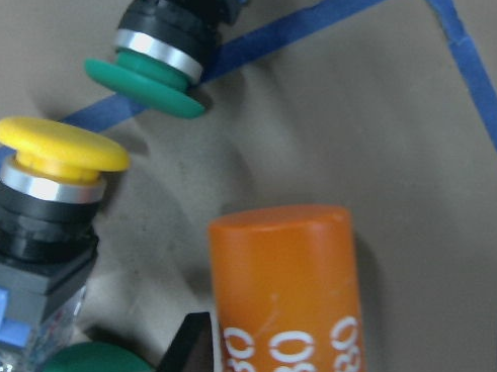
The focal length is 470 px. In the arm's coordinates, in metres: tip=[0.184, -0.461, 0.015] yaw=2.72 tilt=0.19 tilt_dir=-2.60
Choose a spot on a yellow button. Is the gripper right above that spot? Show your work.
Yellow button: at (57, 151)
Spot straight below the gripper: (352, 321)
Offset right in the image ≈ -0.087 m
Offset up in the image ≈ 0.059 m
Image right, in the arm's axes = (cos(yaw), sin(yaw)) = (cos(2.72), sin(2.72)) = (-0.912, 0.409)
Image up, in the arm's axes = (-sin(yaw), cos(yaw)) = (-0.409, -0.912)
Move = offset right × image right + offset up × image up = -0.087 × (-0.912, 0.409) + 0.059 × (-0.409, -0.912) = (0.055, -0.089) m
Target = tip + move = (0.184, -0.461) + (0.055, -0.089) = (0.239, -0.550) m
Length of the move = √(0.055² + (-0.089)²) = 0.105 m
Lined up (within 0.02 m)? 0.105 ≥ 0.02, so no
